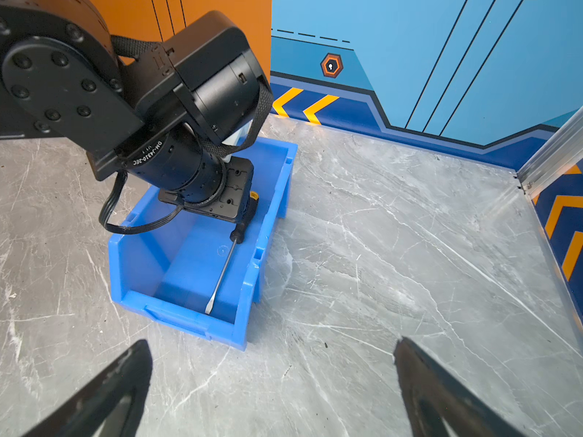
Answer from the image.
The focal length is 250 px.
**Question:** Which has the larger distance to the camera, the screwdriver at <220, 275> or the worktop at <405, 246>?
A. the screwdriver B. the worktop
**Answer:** B.

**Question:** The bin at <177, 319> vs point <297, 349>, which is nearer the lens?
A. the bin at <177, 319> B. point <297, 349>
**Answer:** A.

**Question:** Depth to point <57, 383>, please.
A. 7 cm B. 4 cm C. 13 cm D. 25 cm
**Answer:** D.

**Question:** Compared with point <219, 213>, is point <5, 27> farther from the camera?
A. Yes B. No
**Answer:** B.

